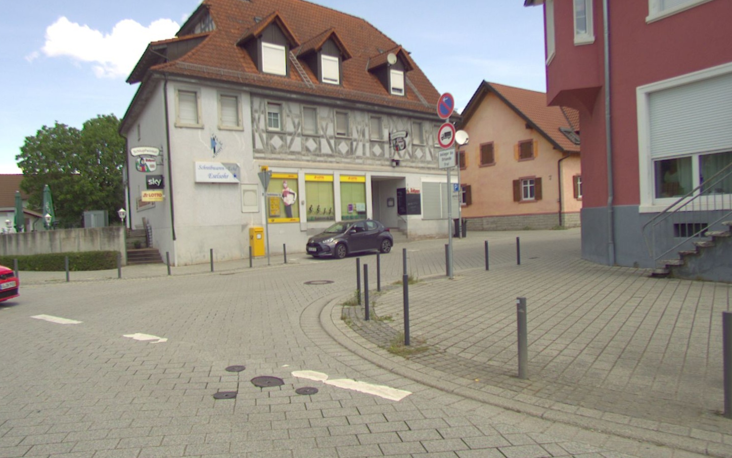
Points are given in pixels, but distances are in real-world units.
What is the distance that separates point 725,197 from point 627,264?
7.80 ft

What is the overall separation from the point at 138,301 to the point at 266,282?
3.85 metres

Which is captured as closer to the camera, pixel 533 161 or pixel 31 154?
pixel 533 161

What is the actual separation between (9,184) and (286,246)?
59246 millimetres

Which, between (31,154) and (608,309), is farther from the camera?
(31,154)

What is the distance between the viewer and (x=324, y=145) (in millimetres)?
24445

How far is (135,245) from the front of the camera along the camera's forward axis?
902 inches

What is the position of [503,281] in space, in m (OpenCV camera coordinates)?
(2.95, 1.11, 11.37)

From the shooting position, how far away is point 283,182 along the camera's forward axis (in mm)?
22643

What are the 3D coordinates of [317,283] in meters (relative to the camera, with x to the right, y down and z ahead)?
(-1.24, 1.35, 12.76)

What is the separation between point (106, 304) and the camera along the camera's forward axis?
386 inches

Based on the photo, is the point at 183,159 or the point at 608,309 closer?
the point at 608,309

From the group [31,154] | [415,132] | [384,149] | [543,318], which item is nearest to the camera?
[543,318]

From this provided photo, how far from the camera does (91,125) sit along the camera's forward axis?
5900 cm

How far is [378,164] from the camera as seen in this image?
2688 centimetres

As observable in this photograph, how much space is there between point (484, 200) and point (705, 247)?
28020 mm

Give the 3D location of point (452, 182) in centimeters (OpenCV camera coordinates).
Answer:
(506, -268, 3066)

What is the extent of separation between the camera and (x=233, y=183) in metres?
20.8

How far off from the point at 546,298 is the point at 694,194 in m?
5.03

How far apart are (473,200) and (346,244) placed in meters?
20.7

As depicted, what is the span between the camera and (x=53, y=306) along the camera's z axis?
9.61 metres

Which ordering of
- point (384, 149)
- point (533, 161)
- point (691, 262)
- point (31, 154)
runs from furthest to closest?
point (31, 154), point (533, 161), point (384, 149), point (691, 262)

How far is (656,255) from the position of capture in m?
12.1
